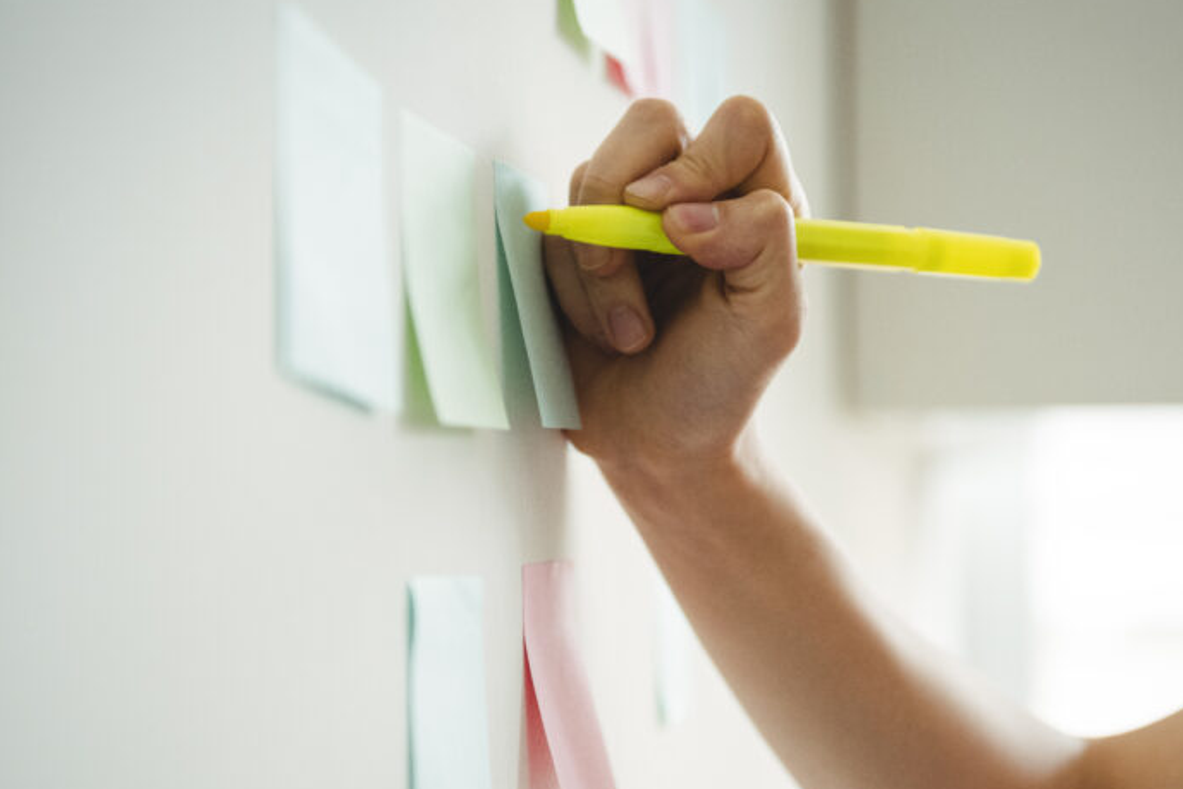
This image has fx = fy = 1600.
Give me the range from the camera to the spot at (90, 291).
I'd say 27.1 cm.

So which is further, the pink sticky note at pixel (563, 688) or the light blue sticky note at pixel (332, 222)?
The pink sticky note is further away.

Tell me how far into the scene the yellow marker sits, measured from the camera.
About 41.4 cm from the camera.

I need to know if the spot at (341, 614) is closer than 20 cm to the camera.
nope

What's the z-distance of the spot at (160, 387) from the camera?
I'd say 28.5 cm.

